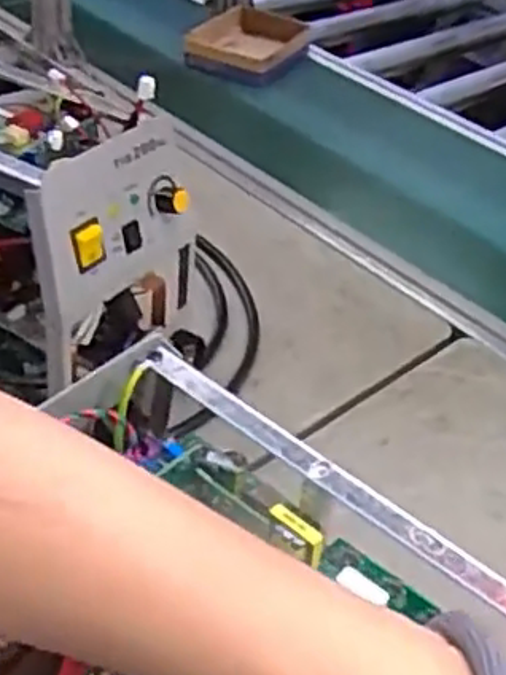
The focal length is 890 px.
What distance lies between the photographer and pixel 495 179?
1176mm

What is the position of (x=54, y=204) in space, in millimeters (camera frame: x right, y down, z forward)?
(-124, -85, 565)

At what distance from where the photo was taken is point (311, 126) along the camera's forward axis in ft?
4.011

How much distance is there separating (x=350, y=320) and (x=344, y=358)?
6.2 centimetres

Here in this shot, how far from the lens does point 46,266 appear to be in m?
0.587

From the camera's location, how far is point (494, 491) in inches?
27.29

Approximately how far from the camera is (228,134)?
3.830ft

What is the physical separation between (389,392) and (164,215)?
10.44 inches

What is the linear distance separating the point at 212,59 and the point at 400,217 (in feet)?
1.430

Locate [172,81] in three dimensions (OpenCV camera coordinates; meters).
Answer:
(-0.115, -0.370, 1.259)

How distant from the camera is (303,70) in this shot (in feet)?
4.185

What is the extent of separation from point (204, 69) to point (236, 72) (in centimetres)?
4.9

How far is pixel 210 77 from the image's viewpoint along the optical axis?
4.204 ft

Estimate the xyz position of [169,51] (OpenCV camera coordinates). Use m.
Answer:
(-0.125, -0.430, 1.305)

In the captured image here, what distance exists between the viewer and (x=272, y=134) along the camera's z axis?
3.705 ft

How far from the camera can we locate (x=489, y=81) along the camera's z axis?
1.393m

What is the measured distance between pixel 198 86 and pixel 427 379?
2.158ft
